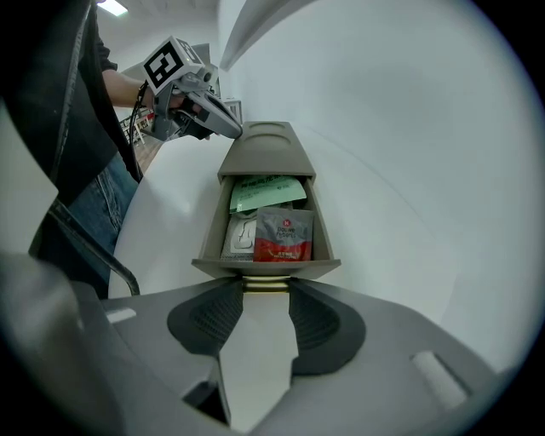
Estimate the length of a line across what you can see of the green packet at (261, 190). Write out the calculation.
Physical size ≈ 8.5 cm
Edge pixels: (231, 196), (300, 184)
Apparent size = √((300 − 231)² + (196 − 184)²) = 70 px
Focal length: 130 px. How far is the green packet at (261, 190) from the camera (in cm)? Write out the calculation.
Depth = focal length × physical size ÷ apparent size = 130 × 8.5 ÷ 70 = 15.8 cm
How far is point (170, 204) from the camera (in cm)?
20.7
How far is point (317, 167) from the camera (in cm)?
28.3
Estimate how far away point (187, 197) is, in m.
0.22
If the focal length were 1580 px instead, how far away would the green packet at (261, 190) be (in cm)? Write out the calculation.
Depth = focal length × physical size ÷ apparent size = 1580 × 8.5 ÷ 70 = 191.9 cm
